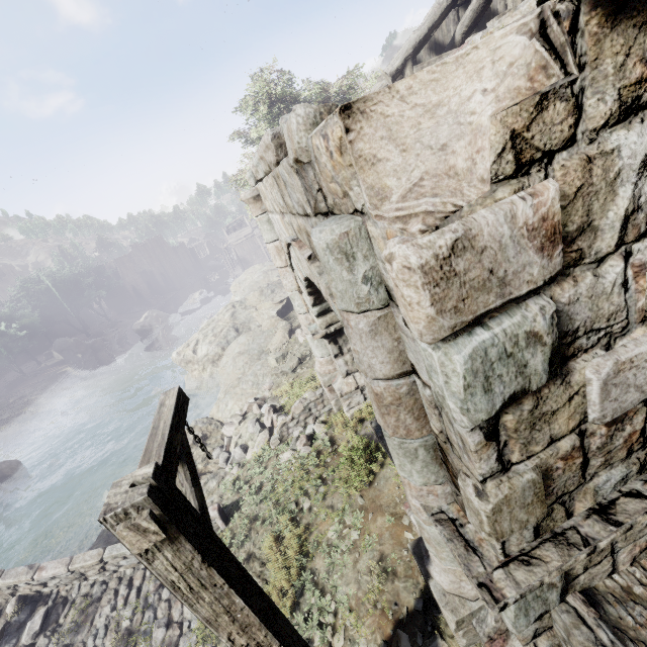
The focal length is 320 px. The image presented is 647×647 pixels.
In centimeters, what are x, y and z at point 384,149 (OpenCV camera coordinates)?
(33, -93, 172)

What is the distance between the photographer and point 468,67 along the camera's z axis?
61.6 inches

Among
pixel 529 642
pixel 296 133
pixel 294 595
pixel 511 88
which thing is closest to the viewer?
pixel 511 88

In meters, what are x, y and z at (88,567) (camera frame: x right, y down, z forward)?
(-5.64, 5.86, 7.76)

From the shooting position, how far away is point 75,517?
45.4ft

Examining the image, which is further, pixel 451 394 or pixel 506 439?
pixel 506 439

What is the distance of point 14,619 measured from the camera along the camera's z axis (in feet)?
23.6

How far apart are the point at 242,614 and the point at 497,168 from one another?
3.22 metres

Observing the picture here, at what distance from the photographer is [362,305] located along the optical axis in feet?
7.60

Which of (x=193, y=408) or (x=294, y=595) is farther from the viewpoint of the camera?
(x=193, y=408)

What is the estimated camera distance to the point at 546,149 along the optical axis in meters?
1.54

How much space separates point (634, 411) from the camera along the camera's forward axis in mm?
2422

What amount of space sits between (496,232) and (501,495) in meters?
1.83

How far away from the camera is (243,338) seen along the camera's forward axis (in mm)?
18844

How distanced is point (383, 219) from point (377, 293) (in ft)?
1.90

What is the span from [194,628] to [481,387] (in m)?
8.13

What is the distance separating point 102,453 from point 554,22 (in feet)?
78.0

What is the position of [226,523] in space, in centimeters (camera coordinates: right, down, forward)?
(-251, 518, 840)

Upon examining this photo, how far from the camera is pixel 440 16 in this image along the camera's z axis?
448 inches

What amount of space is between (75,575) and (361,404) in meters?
8.00

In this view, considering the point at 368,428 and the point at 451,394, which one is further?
the point at 368,428

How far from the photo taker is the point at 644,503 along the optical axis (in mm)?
2576

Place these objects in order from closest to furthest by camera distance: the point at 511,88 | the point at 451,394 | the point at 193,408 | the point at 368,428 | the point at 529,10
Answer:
the point at 511,88 < the point at 451,394 < the point at 529,10 < the point at 368,428 < the point at 193,408
